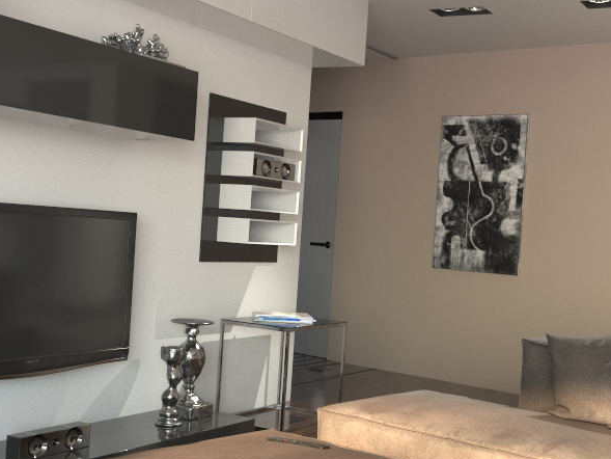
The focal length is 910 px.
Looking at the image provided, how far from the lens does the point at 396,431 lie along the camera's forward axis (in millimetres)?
3362

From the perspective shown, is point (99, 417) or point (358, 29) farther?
point (358, 29)

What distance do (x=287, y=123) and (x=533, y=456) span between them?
3104mm

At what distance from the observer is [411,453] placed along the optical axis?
3292mm

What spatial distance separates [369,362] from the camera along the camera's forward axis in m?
7.38

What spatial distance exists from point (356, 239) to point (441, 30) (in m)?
2.02

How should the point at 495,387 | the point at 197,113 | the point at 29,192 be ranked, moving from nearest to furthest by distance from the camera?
the point at 29,192, the point at 197,113, the point at 495,387

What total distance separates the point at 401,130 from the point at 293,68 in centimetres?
185

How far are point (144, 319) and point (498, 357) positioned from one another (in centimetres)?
294

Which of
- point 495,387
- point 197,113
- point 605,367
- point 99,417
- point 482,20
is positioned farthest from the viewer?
point 495,387

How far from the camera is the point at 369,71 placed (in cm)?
751

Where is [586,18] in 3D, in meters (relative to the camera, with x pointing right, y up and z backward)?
(1.73, 1.30, -5.50)

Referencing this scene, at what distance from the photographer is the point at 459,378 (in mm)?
6784

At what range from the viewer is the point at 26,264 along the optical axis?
12.8 ft

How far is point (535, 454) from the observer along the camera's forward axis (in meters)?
2.98

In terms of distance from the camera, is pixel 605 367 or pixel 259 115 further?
pixel 259 115

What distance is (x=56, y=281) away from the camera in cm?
402

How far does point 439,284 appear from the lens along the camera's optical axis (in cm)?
695

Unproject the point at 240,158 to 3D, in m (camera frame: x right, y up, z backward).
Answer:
(-0.35, 0.38, -5.02)

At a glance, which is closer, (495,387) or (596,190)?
(596,190)

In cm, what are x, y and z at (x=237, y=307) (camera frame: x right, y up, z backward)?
(-39, -45, -529)

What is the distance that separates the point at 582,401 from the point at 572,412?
0.06 m

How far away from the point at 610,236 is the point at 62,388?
367 centimetres
